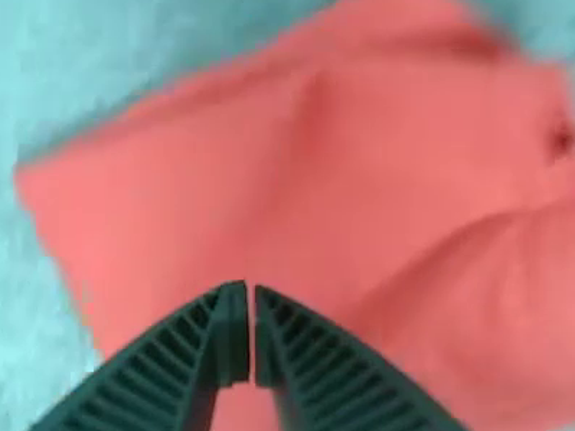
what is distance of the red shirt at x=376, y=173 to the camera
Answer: About 22.7 centimetres.
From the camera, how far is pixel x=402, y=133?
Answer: About 22.5 centimetres.
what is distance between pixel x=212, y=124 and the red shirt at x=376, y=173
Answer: About 6.0 centimetres.
